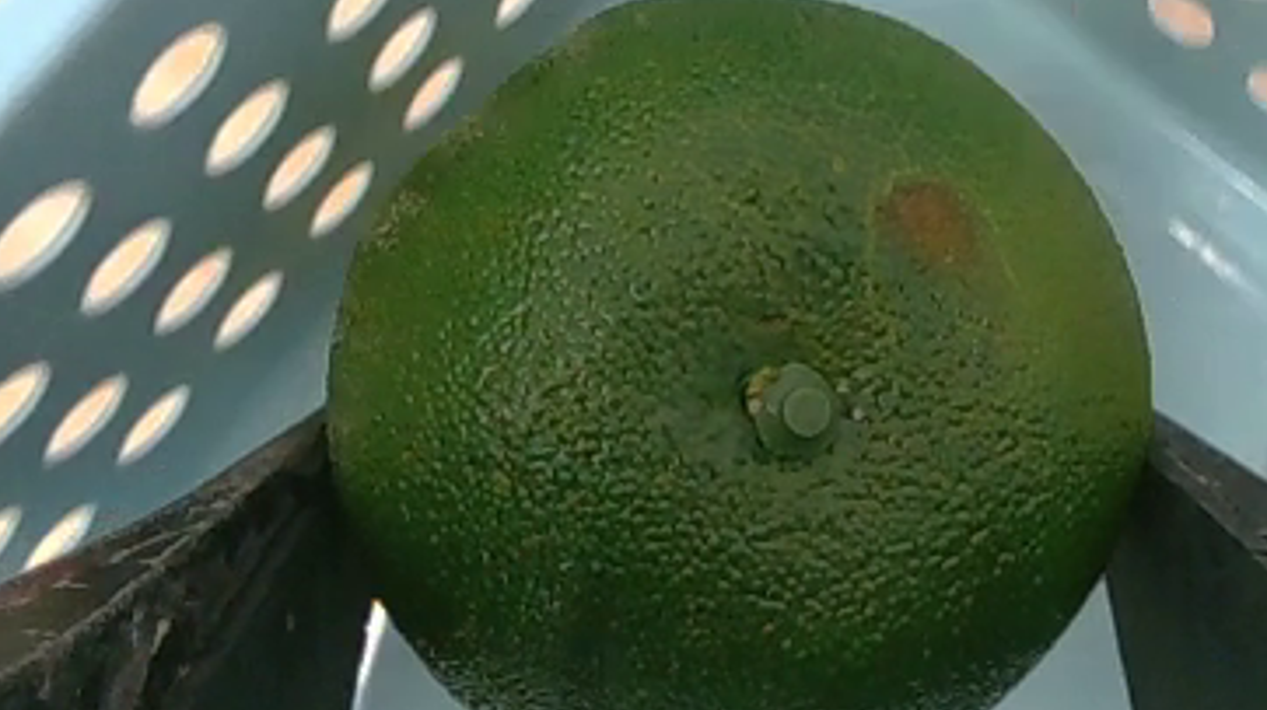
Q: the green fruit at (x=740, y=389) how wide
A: Something like 71 millimeters.
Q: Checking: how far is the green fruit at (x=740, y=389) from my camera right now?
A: 106 millimeters from the camera.
